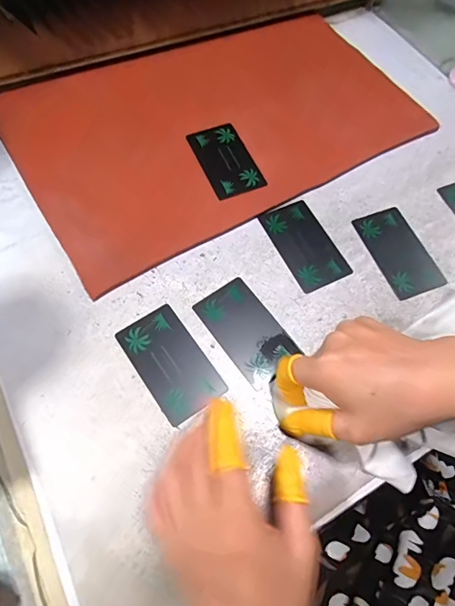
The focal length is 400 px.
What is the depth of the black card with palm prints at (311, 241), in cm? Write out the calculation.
Endpoints: (280, 207), (329, 284)
Real span ≈ 8.1 cm
Apparent span = √((329 - 280)² + (284 - 207)²) = 91 px
Distance from the camera = focal length · real span / apparent span = 400 · 8.1 / 91 = 35.6 cm
